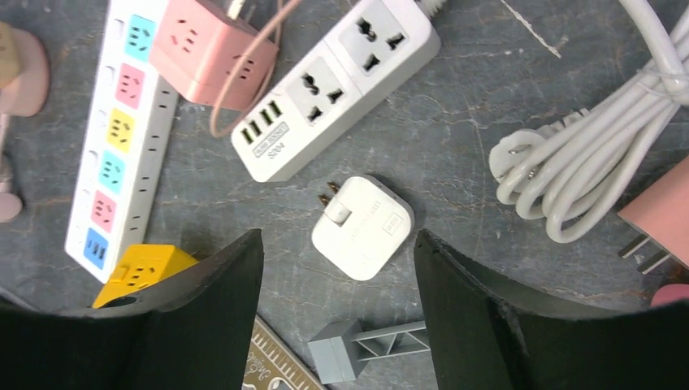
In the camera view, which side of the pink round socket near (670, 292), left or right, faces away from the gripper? right
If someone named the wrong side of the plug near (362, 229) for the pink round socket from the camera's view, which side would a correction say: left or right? right
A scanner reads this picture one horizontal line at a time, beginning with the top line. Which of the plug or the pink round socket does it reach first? the plug
